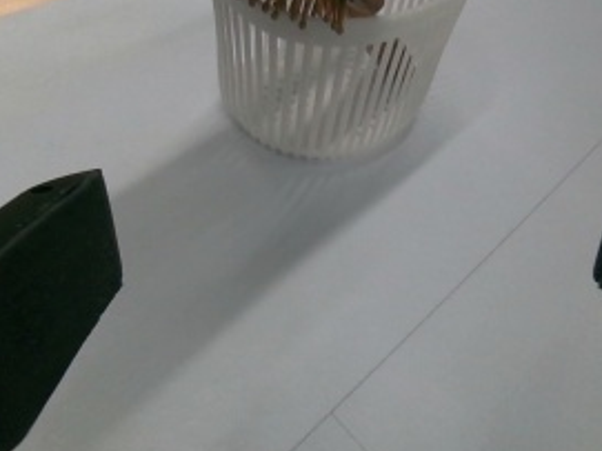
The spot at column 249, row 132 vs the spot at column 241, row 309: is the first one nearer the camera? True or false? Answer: false
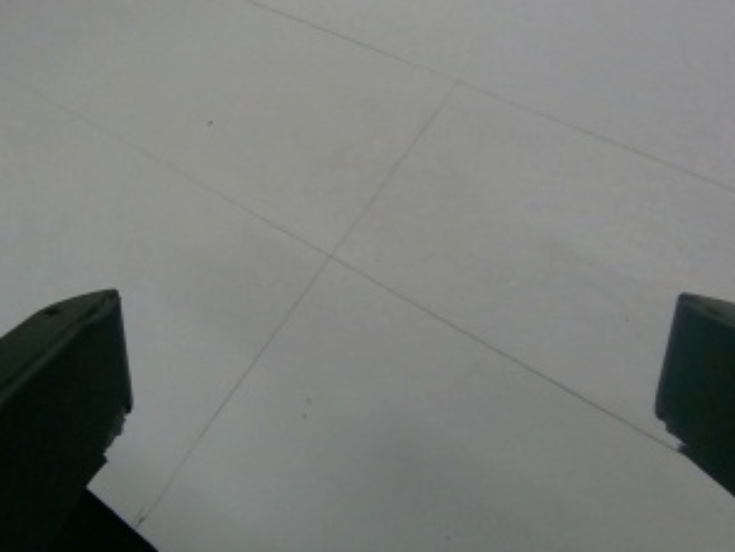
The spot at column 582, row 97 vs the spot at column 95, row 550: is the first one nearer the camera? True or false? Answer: false
